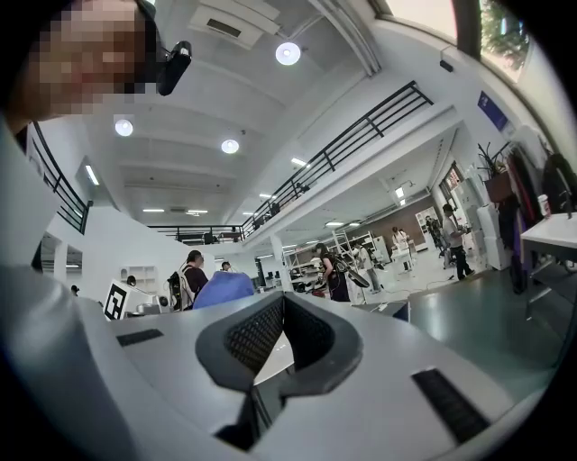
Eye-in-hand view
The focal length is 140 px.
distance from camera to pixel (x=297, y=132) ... 3.70m
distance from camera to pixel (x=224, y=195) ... 7.21m
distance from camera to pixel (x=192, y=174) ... 5.21m
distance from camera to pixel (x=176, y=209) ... 6.83m
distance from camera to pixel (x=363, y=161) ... 2.26m
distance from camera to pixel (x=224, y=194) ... 7.13m
